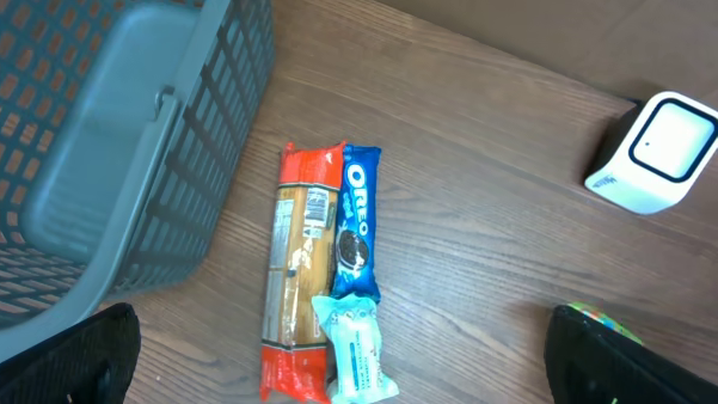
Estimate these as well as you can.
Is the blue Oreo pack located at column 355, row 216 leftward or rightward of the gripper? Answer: It's right for the blue Oreo pack located at column 355, row 216.
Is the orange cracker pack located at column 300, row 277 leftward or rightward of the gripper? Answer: It's left for the orange cracker pack located at column 300, row 277.
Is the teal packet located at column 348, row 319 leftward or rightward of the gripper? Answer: It's right for the teal packet located at column 348, row 319.
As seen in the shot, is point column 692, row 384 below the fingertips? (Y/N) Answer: Y.
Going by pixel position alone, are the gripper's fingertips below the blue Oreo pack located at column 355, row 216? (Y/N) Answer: Y.
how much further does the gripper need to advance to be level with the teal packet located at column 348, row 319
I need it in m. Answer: Roughly 0.245 m.
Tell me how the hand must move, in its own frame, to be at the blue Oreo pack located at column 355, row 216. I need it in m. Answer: The TCP reaches the blue Oreo pack located at column 355, row 216 after a tool-frame translation of 0.022 m right, 0.161 m down and 0.331 m forward.
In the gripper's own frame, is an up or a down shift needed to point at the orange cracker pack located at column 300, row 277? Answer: In the gripper's own frame, the vertical direction toward the orange cracker pack located at column 300, row 277 is down.
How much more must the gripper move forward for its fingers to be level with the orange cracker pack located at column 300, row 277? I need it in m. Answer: 0.272 m in the pointing direction.
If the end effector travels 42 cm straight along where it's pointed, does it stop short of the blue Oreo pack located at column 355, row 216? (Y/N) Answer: N.
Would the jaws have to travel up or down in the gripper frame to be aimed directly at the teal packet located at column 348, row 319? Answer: In the gripper's own frame, the vertical direction toward the teal packet located at column 348, row 319 is down.
